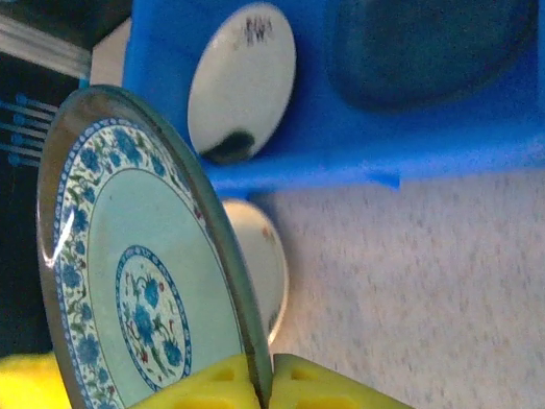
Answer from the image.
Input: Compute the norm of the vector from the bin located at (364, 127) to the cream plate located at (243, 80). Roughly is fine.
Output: About 15 cm
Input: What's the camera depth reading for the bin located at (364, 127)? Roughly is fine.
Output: About 32 cm
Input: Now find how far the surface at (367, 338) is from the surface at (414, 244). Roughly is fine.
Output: About 8 cm
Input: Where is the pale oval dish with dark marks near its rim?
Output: in the blue bin
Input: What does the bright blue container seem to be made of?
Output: plastic
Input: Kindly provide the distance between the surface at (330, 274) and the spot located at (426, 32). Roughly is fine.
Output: About 19 cm
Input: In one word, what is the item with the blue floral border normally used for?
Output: eating
